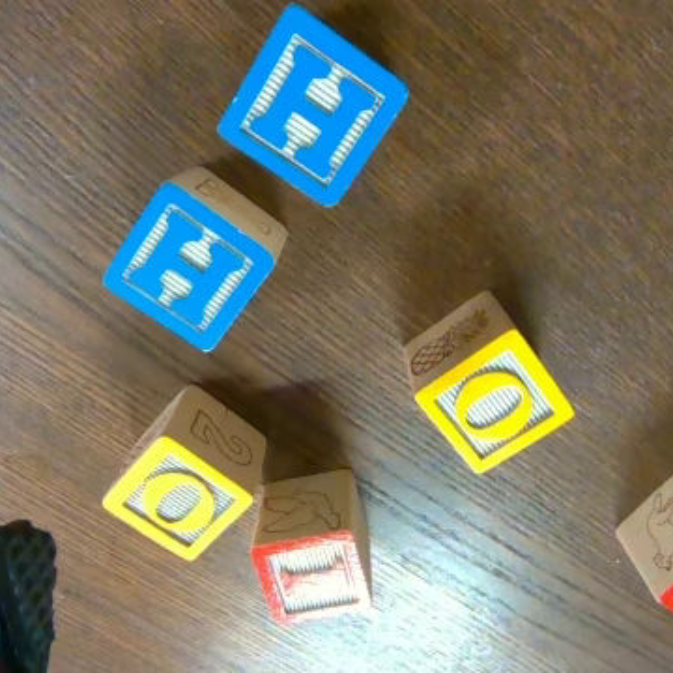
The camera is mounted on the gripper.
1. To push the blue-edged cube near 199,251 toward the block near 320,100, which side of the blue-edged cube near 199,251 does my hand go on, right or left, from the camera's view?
Left
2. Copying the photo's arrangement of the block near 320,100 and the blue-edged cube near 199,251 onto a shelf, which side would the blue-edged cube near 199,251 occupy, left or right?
Left
